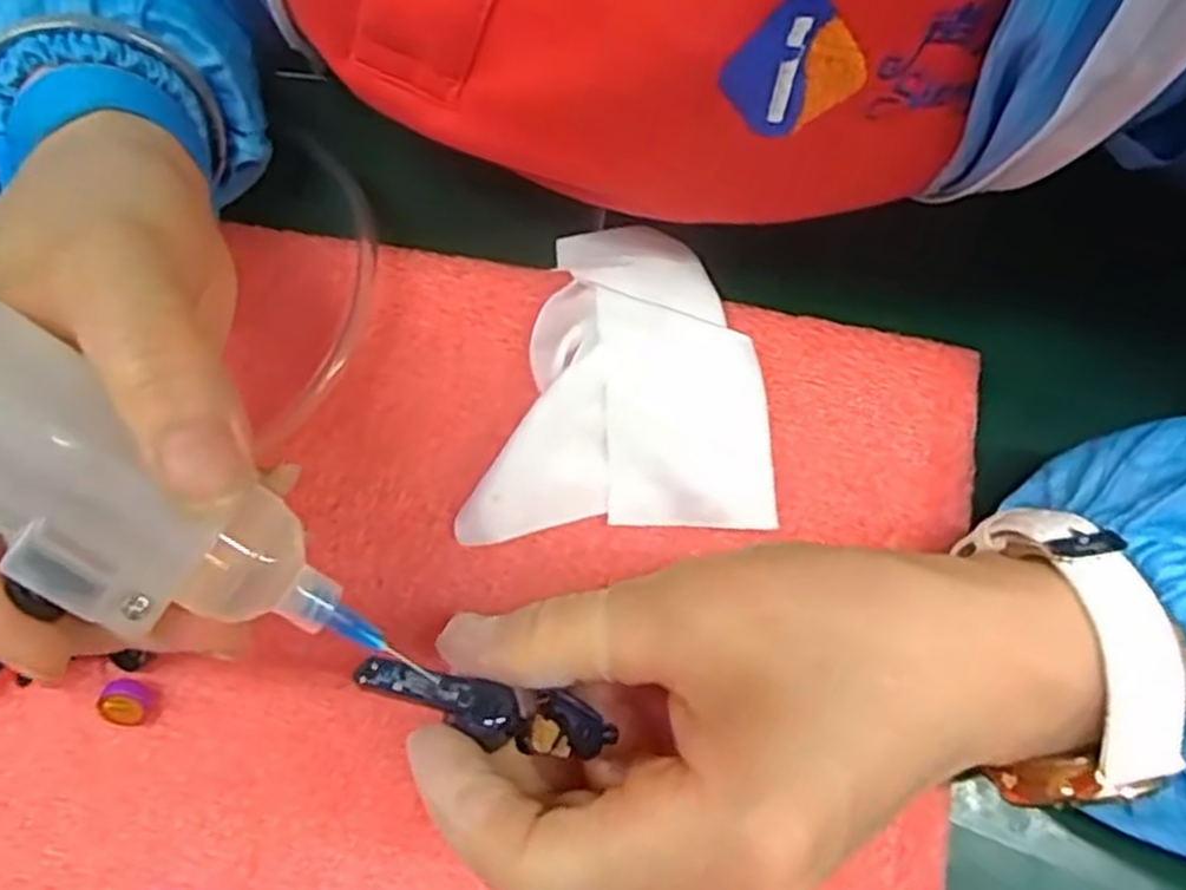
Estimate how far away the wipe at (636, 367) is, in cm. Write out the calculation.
Edges: (455, 519), (778, 519)
Actual size ≈ 8.5 cm
Size in pixels = 778 − 455 = 323 px
Focal length ≈ 890 px
Depth = focal length × actual size ÷ size in pixels = 890 × 8.5 ÷ 323 = 23.4 cm
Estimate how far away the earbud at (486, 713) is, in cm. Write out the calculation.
Edges: (355, 684), (618, 732)
Actual size ≈ 5.7 cm
Size in pixels = √((618 − 355)² + (732 − 684)²) = 267 px
Depth = focal length × actual size ÷ size in pixels = 890 × 5.7 ÷ 267 = 19.0 cm
